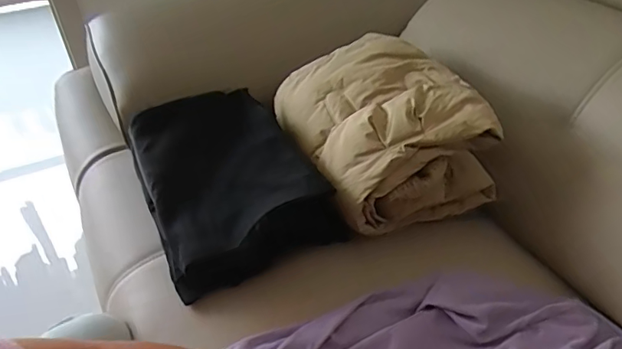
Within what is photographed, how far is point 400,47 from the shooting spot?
743mm

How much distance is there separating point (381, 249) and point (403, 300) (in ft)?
0.345

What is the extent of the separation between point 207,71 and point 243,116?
1.866 feet

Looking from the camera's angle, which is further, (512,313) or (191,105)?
(191,105)

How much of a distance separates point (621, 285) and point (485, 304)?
10.41 inches

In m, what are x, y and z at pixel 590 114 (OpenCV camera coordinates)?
(0.364, -0.078, 0.647)

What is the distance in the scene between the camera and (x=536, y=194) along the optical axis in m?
0.686

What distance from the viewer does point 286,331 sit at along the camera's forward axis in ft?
1.708

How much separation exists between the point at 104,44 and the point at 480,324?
75.1 cm

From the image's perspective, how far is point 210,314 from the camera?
0.579 meters

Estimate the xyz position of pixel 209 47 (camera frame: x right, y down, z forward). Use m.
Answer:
(-0.225, -0.281, 1.102)

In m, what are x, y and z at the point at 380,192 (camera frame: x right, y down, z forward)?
(0.084, 0.022, 0.603)

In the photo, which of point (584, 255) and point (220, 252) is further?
point (584, 255)

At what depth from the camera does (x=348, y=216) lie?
2.000 ft

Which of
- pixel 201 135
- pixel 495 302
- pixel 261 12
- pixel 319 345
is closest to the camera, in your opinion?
pixel 319 345

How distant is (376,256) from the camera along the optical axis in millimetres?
663

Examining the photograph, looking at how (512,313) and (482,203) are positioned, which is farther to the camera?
(482,203)

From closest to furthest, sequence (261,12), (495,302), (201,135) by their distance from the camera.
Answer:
(495,302) < (201,135) < (261,12)

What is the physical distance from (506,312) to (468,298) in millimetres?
44

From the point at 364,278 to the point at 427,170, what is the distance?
16.9 centimetres

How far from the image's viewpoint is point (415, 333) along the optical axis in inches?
21.08

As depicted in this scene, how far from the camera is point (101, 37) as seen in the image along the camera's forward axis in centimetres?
86.8

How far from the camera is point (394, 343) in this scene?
52.4 centimetres
